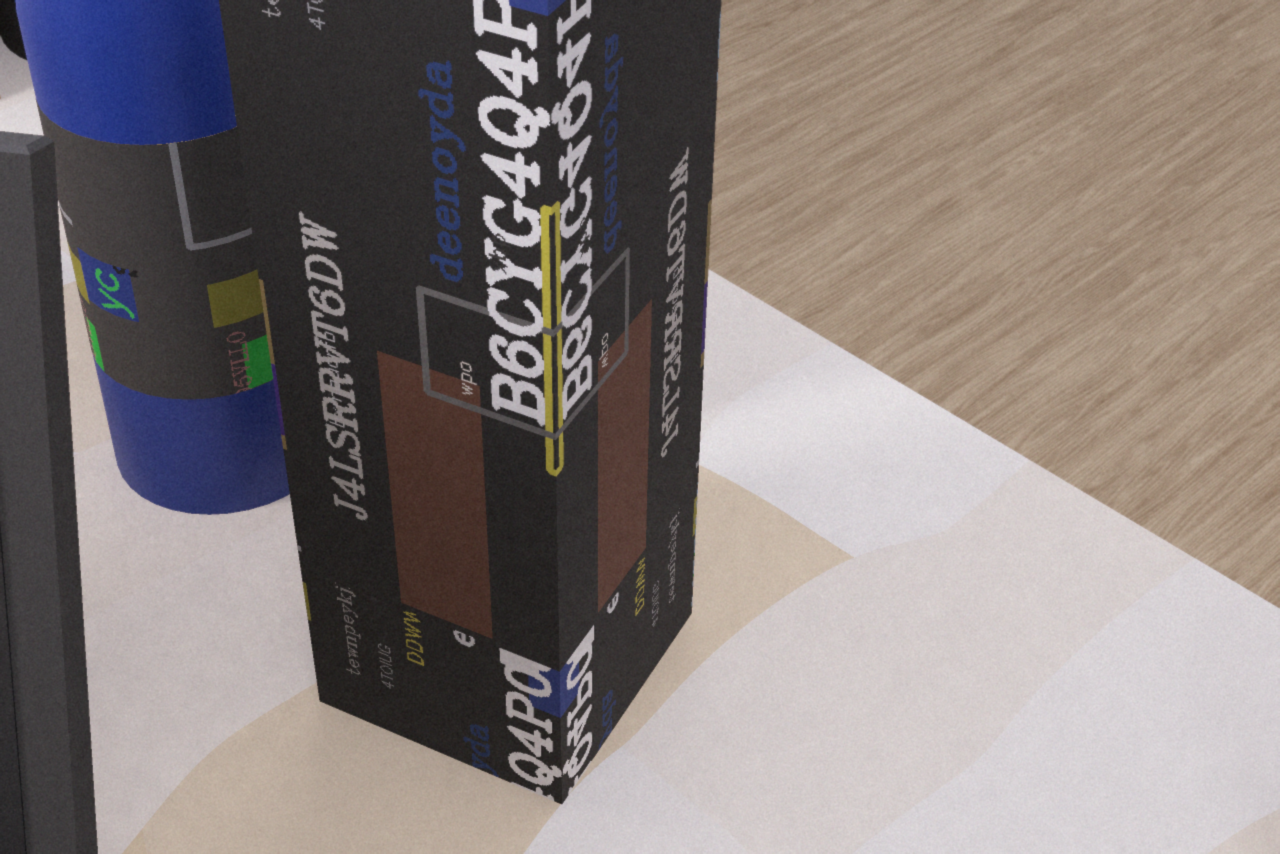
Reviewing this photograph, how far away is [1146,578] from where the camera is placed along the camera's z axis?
48.8 centimetres

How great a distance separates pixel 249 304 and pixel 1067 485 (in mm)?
224

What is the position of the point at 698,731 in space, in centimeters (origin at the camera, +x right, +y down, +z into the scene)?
(1.4, 7.2, 44.6)

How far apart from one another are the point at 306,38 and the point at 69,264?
11.28 inches

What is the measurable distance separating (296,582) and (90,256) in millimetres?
97

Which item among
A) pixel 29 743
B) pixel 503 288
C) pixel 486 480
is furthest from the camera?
pixel 486 480

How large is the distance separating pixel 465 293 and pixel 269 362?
14.6cm

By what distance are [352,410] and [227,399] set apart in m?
0.108

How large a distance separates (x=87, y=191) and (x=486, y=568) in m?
0.138

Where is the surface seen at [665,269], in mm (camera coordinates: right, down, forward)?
(5, -32, 381)

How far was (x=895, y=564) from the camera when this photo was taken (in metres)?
0.490

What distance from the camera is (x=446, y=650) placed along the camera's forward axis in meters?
0.414

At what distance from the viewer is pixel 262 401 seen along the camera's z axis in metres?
0.482

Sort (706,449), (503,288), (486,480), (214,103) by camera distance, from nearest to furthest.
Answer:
(503,288), (486,480), (214,103), (706,449)

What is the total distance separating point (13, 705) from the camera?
307mm

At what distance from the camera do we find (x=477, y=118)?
1.044ft

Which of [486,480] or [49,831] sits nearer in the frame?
[49,831]

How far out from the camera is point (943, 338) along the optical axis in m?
1.913

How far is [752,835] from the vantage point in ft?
1.390

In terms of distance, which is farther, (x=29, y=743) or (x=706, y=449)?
(x=706, y=449)

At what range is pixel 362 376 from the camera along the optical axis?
0.372m

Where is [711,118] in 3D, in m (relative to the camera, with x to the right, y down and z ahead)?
(0.014, -0.062, 0.378)
